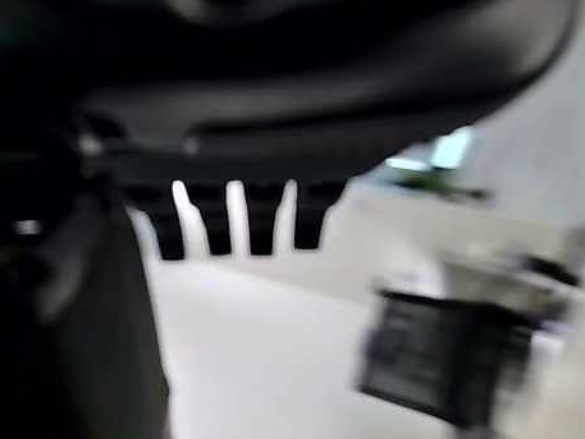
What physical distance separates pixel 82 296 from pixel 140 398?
3.2 cm

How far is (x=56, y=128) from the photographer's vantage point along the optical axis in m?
0.059

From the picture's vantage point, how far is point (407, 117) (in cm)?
6.6

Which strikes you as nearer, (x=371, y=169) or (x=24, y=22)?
(x=24, y=22)

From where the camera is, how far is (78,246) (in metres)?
0.066

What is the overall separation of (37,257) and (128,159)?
2.2 cm

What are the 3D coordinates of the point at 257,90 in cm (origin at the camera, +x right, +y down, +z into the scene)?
(-0.6, -2.0, 6.2)

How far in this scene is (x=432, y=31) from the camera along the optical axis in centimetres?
5.7

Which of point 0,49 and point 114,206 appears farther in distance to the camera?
point 114,206

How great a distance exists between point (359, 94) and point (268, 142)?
18 millimetres

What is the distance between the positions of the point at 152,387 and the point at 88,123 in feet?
0.207

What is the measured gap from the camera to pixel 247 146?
7.2 cm

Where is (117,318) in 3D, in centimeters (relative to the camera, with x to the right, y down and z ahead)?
(-3.6, 2.0, 7.5)

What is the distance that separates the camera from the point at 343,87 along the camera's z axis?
6.7 centimetres

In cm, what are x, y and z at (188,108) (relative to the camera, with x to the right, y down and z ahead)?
(-1.6, -1.7, 6.1)

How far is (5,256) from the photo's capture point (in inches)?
2.26

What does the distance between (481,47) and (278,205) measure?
7.2 cm

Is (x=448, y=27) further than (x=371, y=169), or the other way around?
(x=371, y=169)

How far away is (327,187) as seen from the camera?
0.359 ft

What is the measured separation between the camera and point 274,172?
0.085 meters

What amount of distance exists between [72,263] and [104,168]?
18mm
